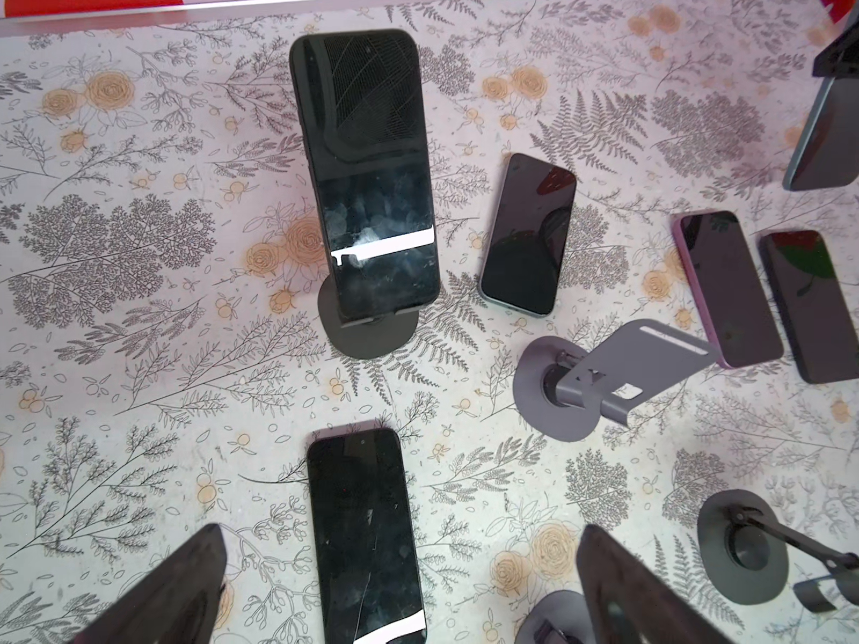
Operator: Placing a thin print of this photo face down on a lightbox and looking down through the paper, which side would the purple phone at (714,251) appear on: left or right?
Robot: left
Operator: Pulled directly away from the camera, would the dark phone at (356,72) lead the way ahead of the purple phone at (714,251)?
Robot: no
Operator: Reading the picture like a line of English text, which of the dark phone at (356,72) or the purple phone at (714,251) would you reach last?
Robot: the purple phone
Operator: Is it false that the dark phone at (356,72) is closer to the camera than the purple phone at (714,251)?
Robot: no
